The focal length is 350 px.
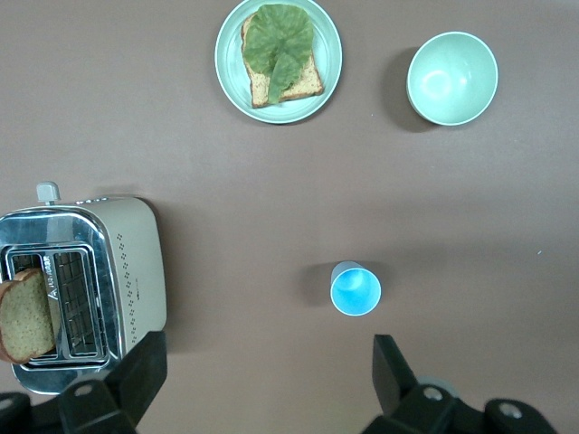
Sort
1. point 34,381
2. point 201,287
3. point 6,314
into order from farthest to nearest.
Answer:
point 201,287, point 34,381, point 6,314

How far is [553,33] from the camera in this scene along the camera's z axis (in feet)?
1.84

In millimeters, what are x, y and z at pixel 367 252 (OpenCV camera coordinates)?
(132, 56, 615)

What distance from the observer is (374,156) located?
1.940 feet

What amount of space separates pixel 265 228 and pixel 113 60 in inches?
14.64

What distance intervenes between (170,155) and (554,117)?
0.65m

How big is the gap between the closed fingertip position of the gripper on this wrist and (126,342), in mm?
378

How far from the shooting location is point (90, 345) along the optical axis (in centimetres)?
46.6

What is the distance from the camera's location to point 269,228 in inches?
23.98

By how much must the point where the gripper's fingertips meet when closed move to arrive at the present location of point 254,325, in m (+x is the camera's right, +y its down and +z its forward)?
(-0.058, 0.127, 0.470)

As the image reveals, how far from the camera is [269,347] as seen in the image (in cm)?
64.1

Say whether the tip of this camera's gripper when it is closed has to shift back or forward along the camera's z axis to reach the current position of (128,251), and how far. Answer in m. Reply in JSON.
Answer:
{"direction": "forward", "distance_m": 0.316}

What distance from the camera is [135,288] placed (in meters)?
0.49

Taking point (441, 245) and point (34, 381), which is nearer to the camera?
point (34, 381)

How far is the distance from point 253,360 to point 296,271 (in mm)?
186

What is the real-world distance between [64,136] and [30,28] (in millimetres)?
174

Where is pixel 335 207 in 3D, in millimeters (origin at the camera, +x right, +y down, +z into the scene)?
(74, -23, 604)

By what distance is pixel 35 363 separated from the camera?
0.45 meters

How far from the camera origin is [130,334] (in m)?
0.47

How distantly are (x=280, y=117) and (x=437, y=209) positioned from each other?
1.016 ft

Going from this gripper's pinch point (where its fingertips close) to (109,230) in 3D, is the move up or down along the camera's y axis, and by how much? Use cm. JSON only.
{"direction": "up", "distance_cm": 5.0}

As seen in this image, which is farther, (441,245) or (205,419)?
(205,419)

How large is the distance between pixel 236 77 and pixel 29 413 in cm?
54.1

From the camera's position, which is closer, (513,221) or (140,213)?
(140,213)

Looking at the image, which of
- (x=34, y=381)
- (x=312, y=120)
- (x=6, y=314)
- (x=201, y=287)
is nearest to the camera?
(x=6, y=314)

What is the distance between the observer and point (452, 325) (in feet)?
2.08

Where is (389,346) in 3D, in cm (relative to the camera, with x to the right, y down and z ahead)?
(3.8, 4.9, 13.5)
